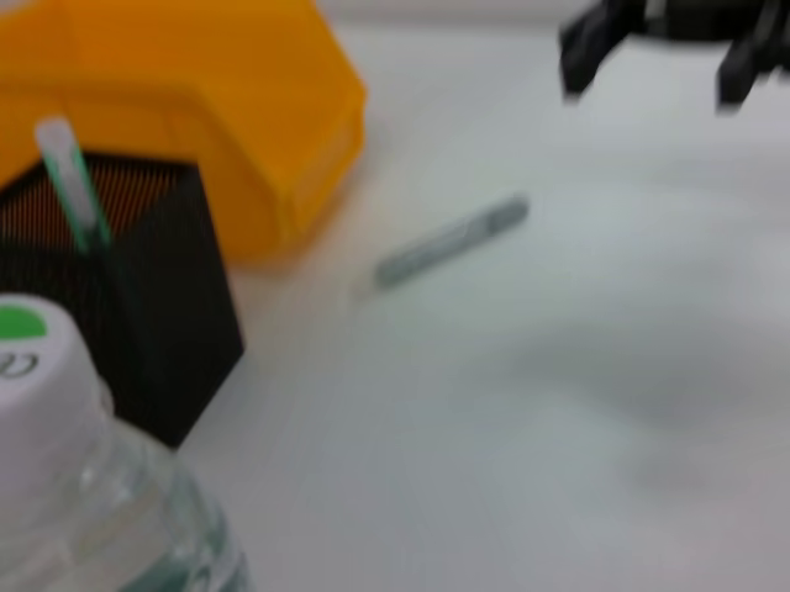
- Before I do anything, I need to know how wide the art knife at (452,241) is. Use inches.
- 0.7 inches
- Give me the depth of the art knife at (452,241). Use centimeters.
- 42.9 centimeters
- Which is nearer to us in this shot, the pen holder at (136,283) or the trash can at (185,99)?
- the pen holder
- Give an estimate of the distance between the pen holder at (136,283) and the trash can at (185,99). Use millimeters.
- 122 millimeters
